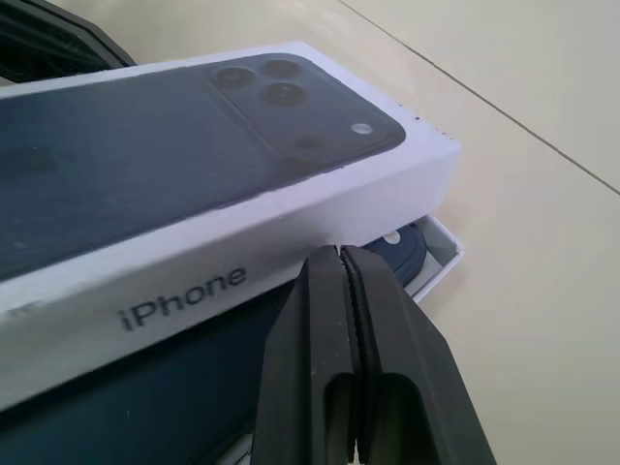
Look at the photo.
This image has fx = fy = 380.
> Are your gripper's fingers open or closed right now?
Closed, or very nearly so
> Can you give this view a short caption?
Gripper at an iPhone box
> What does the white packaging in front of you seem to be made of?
Cardboard
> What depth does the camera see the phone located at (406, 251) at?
That's 5.0 inches.
